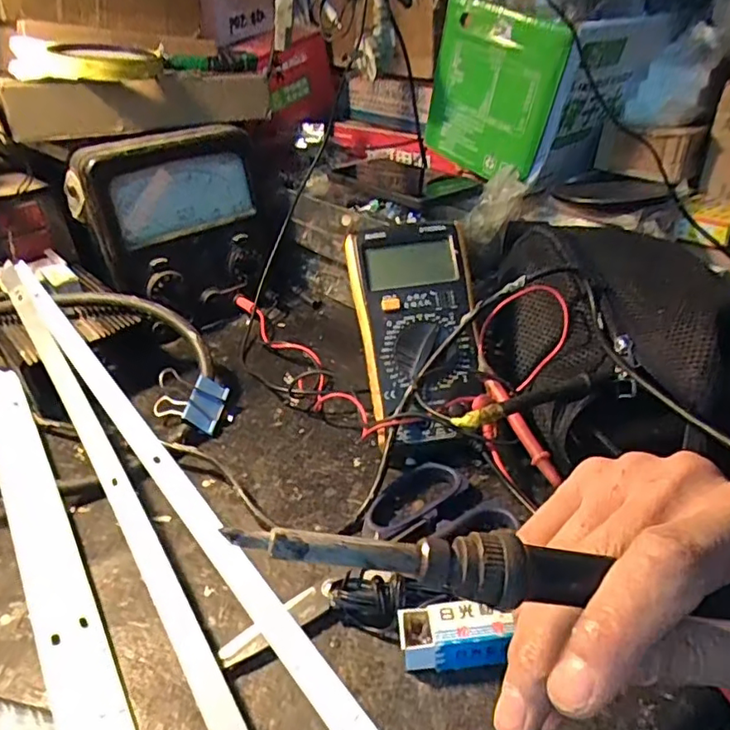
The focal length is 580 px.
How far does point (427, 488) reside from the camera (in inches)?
14.52

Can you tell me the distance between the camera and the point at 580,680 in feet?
0.498

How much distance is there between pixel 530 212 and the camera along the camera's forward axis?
535 millimetres

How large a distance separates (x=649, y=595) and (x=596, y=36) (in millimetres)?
435

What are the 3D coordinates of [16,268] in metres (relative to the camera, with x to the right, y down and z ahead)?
(-0.314, -0.087, 0.520)

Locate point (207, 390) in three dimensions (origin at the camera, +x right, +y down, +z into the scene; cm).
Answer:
(-12.2, 1.9, 44.4)

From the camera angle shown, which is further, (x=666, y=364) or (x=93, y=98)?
(x=93, y=98)

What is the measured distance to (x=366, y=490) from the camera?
373 mm

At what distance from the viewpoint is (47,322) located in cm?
46.0

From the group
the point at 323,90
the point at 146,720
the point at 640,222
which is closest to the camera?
the point at 146,720

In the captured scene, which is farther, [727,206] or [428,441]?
[727,206]

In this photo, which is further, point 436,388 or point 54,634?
point 436,388

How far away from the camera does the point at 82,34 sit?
558 mm

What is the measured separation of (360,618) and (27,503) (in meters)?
0.218

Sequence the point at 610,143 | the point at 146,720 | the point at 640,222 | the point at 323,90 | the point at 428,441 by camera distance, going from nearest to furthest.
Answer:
1. the point at 146,720
2. the point at 428,441
3. the point at 640,222
4. the point at 610,143
5. the point at 323,90

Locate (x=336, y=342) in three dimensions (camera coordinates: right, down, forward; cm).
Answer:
(-2.7, -2.2, 55.1)

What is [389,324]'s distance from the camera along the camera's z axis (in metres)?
0.401

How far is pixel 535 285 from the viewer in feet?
1.237

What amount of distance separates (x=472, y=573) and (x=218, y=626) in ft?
0.622

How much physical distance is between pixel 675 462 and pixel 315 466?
24.0cm

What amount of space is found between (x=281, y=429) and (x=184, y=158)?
0.912 ft

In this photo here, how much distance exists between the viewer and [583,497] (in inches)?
8.92

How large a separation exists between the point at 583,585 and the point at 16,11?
658 millimetres
